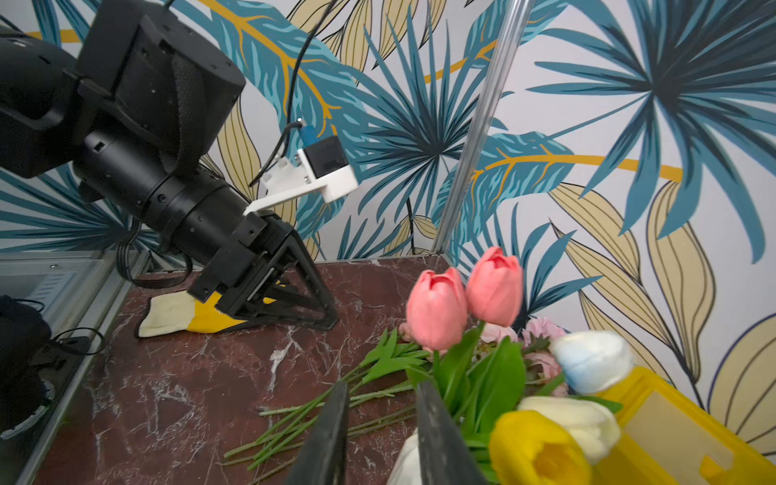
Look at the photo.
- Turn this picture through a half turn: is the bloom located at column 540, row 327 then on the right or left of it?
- left
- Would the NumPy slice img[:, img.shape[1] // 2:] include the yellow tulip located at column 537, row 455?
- yes
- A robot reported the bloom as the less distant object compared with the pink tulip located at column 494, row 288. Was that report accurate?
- no
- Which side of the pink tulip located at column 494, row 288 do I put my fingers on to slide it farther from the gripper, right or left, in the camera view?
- left
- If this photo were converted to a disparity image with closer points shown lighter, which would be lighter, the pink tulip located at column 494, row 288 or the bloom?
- the pink tulip
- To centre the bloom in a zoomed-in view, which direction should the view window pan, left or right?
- right
